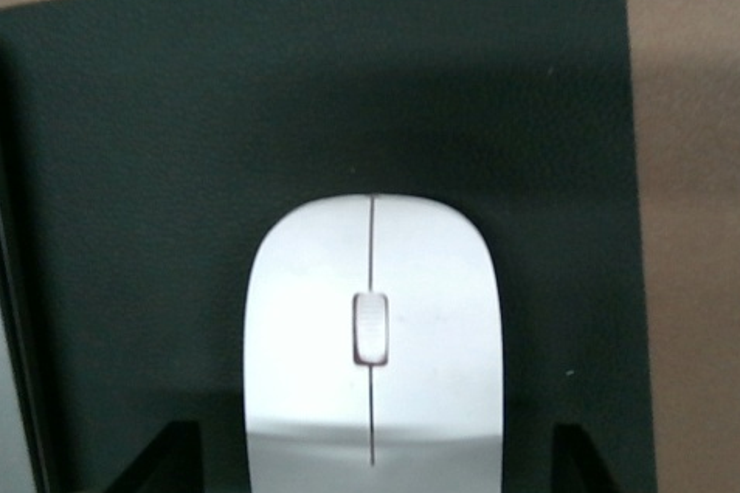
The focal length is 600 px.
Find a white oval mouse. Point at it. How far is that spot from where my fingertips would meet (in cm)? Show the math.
Where the fingertips would meet: pixel (376, 458), depth: about 16.4 cm
White oval mouse: pixel (373, 337), depth: about 13.5 cm
Ahead = object depth - fingertip depth = 13.5 - 16.4 = -2.9 cm
Right of the fingertips: about 0.1 cm
Down from the fingertips: about -3.8 cm
Total distance = sqrt(ahead^2 + right^2 + down^2) = sqrt((-2.9)^2 + 0.1^2 + (-3.8)^2) = 4.8 cm
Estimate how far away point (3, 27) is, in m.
0.138
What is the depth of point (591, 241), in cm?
14.6
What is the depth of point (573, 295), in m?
0.149
